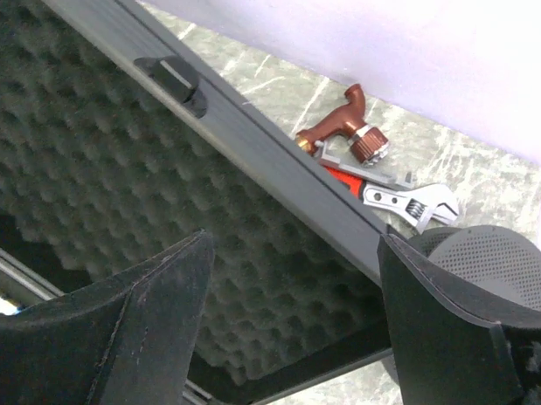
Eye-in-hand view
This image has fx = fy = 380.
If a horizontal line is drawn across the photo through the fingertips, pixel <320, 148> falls above it.
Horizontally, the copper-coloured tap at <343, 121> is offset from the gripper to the right.
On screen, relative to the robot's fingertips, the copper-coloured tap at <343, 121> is higher.
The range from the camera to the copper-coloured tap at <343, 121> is 40.0 centimetres.
